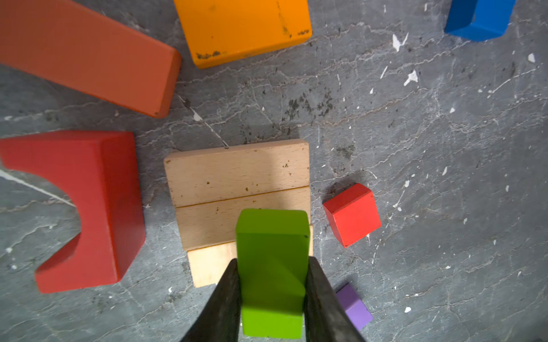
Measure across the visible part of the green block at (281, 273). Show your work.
Physical span ≈ 2.9 cm
Edge pixels: (238, 272), (306, 275)
Span in the image = √((306 − 238)² + (275 − 272)²) = 68 px
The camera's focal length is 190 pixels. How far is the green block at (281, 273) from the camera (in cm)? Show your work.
Depth = focal length × physical span ÷ span in the image = 190 × 2.9 ÷ 68 = 8.1 cm
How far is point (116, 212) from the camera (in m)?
0.08
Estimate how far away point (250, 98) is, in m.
0.11
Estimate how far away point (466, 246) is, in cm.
18.6
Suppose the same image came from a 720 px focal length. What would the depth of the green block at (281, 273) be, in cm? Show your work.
Depth = focal length × physical span ÷ span in the image = 720 × 2.9 ÷ 68 = 30.7 cm
